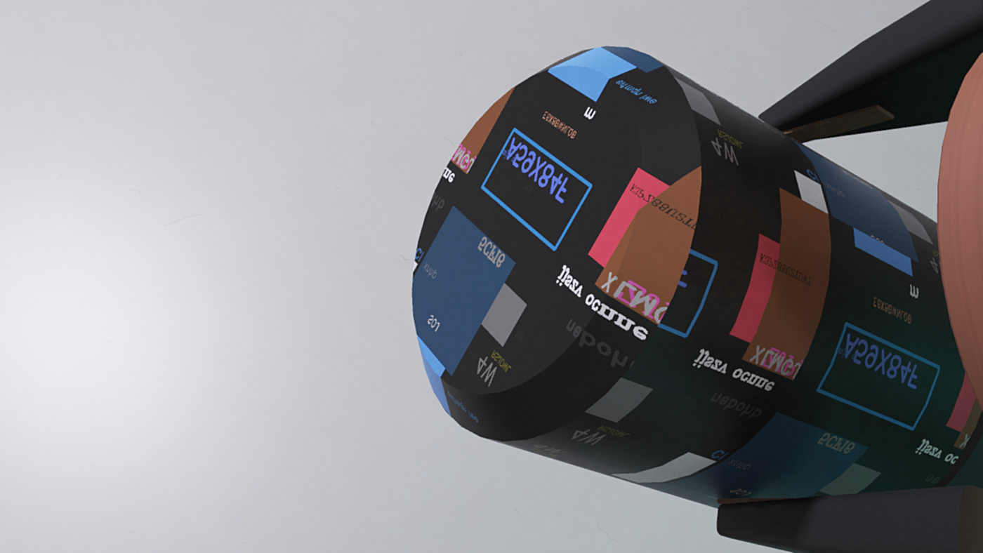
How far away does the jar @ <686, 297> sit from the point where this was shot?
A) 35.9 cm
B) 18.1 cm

B

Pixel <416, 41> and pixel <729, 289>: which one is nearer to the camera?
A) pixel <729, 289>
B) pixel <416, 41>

A

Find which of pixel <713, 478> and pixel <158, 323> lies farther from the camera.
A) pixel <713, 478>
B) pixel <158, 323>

B

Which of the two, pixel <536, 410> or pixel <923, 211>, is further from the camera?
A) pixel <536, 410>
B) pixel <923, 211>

B

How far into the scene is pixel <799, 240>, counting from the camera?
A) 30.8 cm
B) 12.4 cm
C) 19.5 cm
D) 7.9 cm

C

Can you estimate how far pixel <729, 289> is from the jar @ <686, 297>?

0.8 cm.

